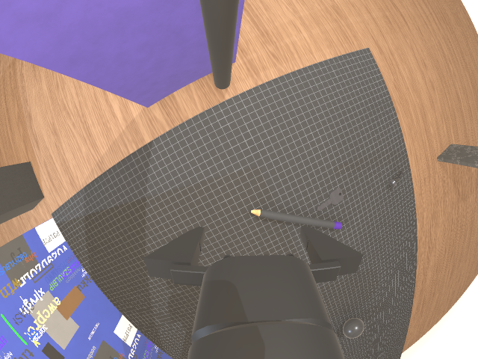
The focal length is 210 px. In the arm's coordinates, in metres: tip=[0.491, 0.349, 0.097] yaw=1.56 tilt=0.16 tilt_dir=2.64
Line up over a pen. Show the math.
Pen: at (296, 219)
Spot straight below the gripper: (244, 204)
Offset right in the image: about 0.062 m
Offset up in the image: about -0.019 m
Image right, in the arm's axes = (cos(yaw), sin(yaw)) = (cos(1.56), sin(1.56)) = (0.011, 1.000)
Image up, in the arm's axes = (-sin(yaw), cos(yaw)) = (-1.000, 0.011)
Move = offset right * image right + offset up * image up = 0.062 * (0.011, 1.000) + (-0.019) * (-1.000, 0.011) = (0.020, 0.062) m
Goal = tip + move = (0.491, 0.349) + (0.020, 0.062) = (0.511, 0.411) m
Distance to move = sqrt(0.020^2 + 0.062^2) = 0.065 m
Lined up to begin with (within 0.02 m)? 0.065 >= 0.02, so no
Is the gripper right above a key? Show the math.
Key: at (332, 199)
Spot straight below the gripper: (244, 204)
Offset right in the image: about 0.112 m
Offset up in the image: about 0.002 m
Image right, in the arm's axes = (cos(yaw), sin(yaw)) = (cos(1.56), sin(1.56)) = (0.011, 1.000)
Image up, in the arm's axes = (-sin(yaw), cos(yaw)) = (-1.000, 0.011)
Move = offset right * image right + offset up * image up = 0.112 * (0.011, 1.000) + 0.002 * (-1.000, 0.011) = (-0.001, 0.112) m
Goal = tip + move = (0.491, 0.349) + (-0.001, 0.112) = (0.490, 0.461) m
Distance to move = sqrt((-0.001)^2 + 0.112^2) = 0.112 m
Lined up (within 0.02 m)? 0.112 >= 0.02, so no
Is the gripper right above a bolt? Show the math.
Bolt: at (395, 179)
Spot straight below the gripper: (244, 204)
Offset right in the image: about 0.222 m
Offset up in the image: about 0.027 m
Image right, in the arm's axes = (cos(yaw), sin(yaw)) = (cos(1.56), sin(1.56)) = (0.011, 1.000)
Image up, in the arm's axes = (-sin(yaw), cos(yaw)) = (-1.000, 0.011)
Move = offset right * image right + offset up * image up = 0.222 * (0.011, 1.000) + 0.027 * (-1.000, 0.011) = (-0.025, 0.222) m
Goal = tip + move = (0.491, 0.349) + (-0.025, 0.222) = (0.466, 0.571) m
Distance to move = sqrt((-0.025)^2 + 0.222^2) = 0.223 m
Lined up (within 0.02 m)? 0.223 >= 0.02, so no
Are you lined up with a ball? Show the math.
Ball: at (353, 327)
Spot straight below the gripper: (244, 204)
Offset right in the image: about 0.199 m
Offset up in the image: about -0.241 m
Image right, in the arm's axes = (cos(yaw), sin(yaw)) = (cos(1.56), sin(1.56)) = (0.011, 1.000)
Image up, in the arm's axes = (-sin(yaw), cos(yaw)) = (-1.000, 0.011)
Move = offset right * image right + offset up * image up = 0.199 * (0.011, 1.000) + (-0.241) * (-1.000, 0.011) = (0.243, 0.196) m
Goal = tip + move = (0.491, 0.349) + (0.243, 0.196) = (0.734, 0.545) m
Distance to move = sqrt(0.243^2 + 0.196^2) = 0.312 m
Lined up (within 0.02 m)? 0.312 >= 0.02, so no
